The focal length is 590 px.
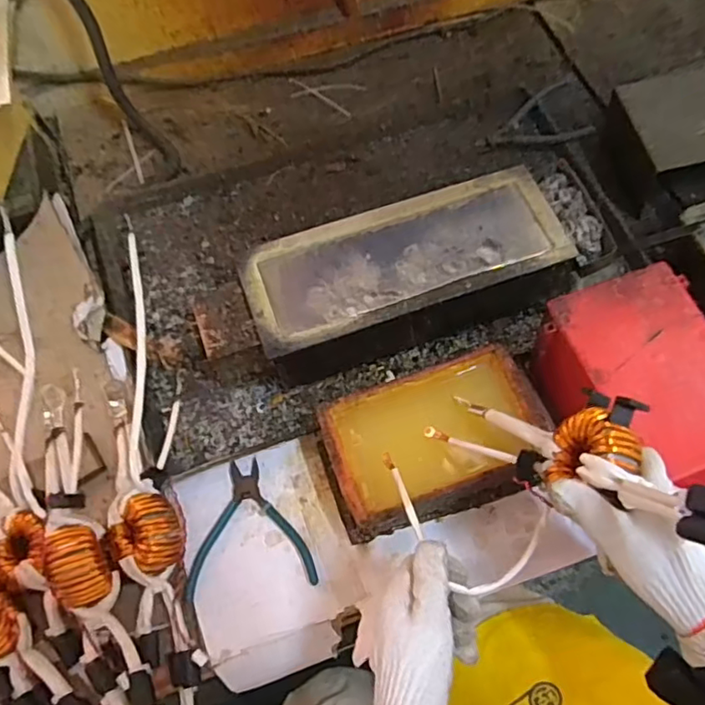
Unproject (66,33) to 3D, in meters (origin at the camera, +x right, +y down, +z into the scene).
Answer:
(-0.375, -0.419, 0.957)

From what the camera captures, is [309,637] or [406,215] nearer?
[309,637]

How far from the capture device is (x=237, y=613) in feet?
1.858

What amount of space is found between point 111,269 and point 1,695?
476mm

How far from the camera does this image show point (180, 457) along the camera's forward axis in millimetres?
654

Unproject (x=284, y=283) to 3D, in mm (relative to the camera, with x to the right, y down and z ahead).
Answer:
(-65, -66, 653)

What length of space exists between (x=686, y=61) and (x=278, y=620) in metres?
1.006

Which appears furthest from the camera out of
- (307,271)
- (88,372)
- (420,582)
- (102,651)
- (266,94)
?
(266,94)

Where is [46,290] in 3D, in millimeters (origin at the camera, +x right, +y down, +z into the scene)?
(-359, -65, 801)

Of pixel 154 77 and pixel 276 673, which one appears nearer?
pixel 276 673

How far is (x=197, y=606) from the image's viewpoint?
573 millimetres

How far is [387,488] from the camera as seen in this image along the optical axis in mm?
547

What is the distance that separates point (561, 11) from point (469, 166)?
394 mm

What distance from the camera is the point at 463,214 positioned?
2.201 ft

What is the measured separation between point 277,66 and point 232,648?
84.5cm

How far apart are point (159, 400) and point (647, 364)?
0.516 metres

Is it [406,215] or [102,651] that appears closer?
[102,651]

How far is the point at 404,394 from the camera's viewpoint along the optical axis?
0.596 m

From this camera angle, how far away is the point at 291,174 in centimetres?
85.5

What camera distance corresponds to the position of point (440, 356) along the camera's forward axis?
0.671 m

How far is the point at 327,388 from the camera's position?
26.61 inches

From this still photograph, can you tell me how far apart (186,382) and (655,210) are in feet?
2.075

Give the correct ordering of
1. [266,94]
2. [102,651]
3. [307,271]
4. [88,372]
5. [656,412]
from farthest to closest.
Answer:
[266,94]
[88,372]
[307,271]
[102,651]
[656,412]
